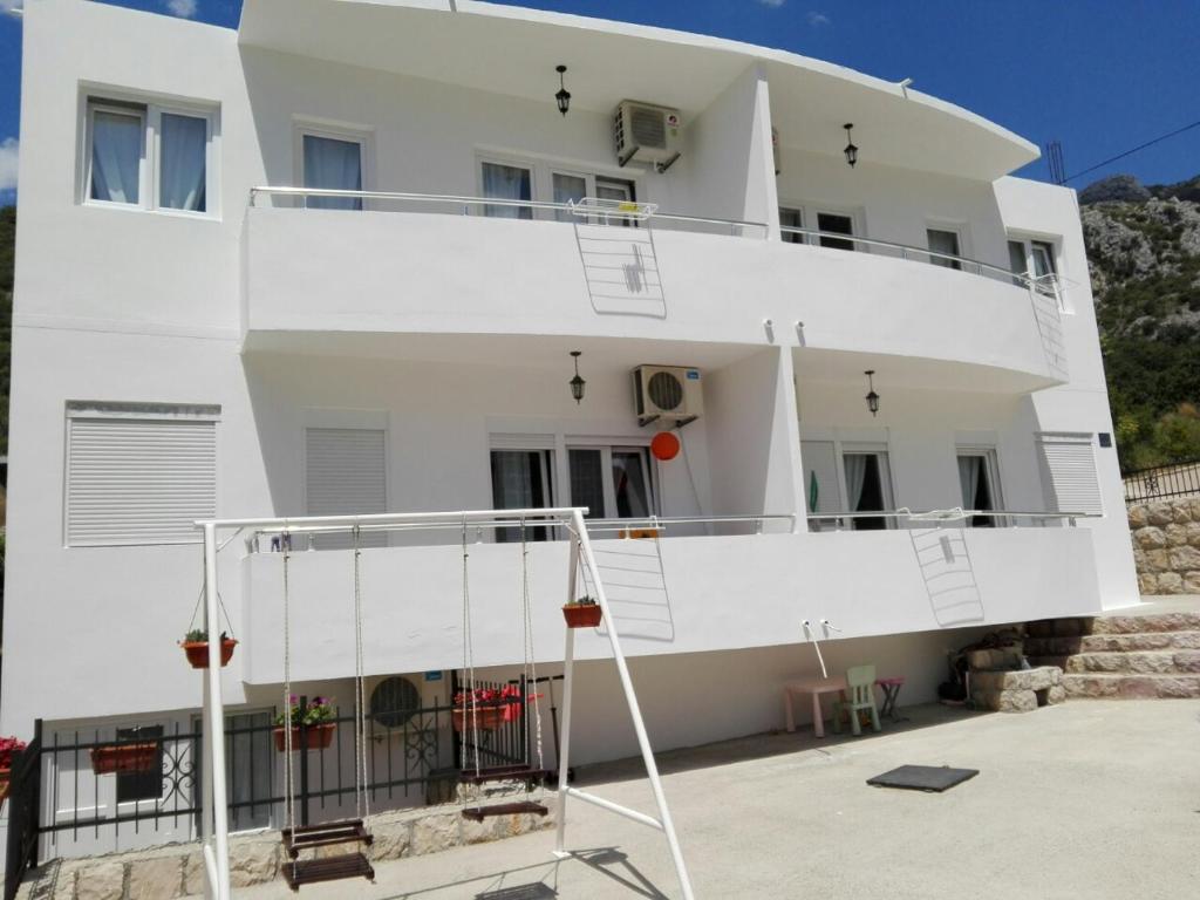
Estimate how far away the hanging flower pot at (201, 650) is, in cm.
636.7
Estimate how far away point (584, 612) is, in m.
7.227
